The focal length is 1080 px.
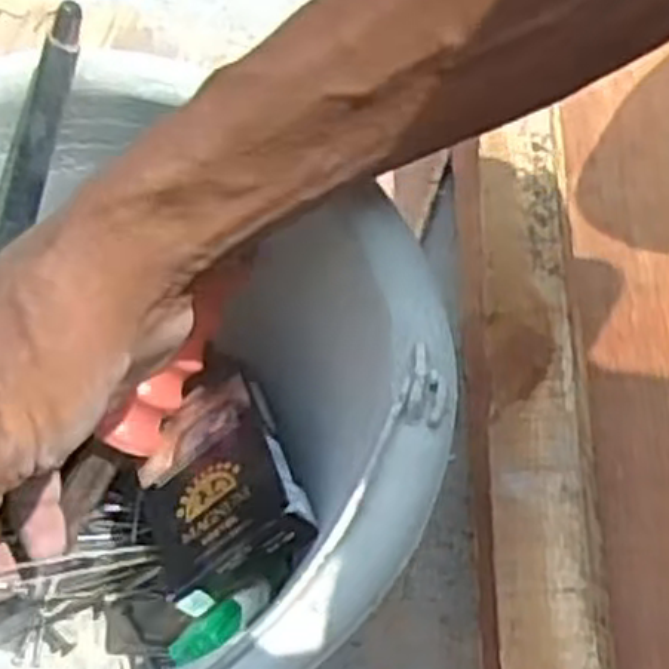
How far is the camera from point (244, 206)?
0.341 metres

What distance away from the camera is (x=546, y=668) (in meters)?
0.389

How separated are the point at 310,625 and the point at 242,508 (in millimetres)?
101

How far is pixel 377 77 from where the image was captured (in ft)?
1.041

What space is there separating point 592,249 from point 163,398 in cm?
21.7

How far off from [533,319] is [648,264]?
0.272 feet

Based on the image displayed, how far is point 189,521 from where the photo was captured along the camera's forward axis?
42.1 centimetres

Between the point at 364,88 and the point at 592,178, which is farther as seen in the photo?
the point at 592,178

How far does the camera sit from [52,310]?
1.075 feet

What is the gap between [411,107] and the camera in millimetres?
328

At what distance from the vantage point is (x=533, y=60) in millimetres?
323

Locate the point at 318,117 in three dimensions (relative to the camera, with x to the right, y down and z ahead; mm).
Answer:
(-5, -64, 325)

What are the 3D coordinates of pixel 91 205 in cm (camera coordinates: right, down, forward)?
(-7.3, -3.9, 32.6)

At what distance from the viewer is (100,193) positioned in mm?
326

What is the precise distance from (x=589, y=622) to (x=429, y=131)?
0.188 metres

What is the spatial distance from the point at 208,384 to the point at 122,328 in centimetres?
11.6

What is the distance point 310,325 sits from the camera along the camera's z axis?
1.378 ft

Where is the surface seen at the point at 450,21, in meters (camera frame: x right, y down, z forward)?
(0.032, -0.087, 0.308)

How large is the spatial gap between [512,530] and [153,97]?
8.46 inches
